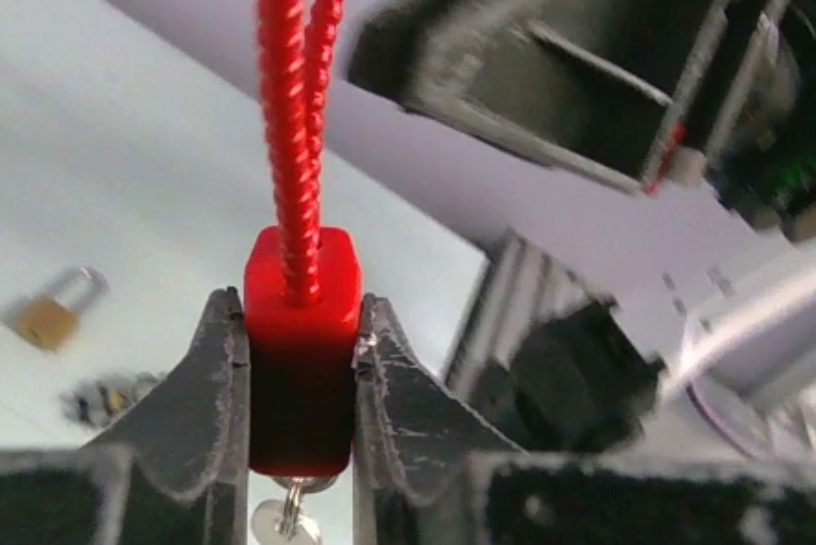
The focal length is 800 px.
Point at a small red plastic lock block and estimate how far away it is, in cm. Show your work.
Location: (298, 335)
Endpoints: (252, 351), (353, 351)
Apparent size = 353 - 252 = 101 px
Real size ≈ 1.5 cm
Depth = focal length * real size / apparent size = 800 * 1.5 / 101 = 11.9 cm
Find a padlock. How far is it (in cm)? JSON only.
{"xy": [48, 318], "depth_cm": 48.1}
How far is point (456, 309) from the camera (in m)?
0.692
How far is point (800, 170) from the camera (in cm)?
29.6
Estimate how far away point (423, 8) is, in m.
0.160
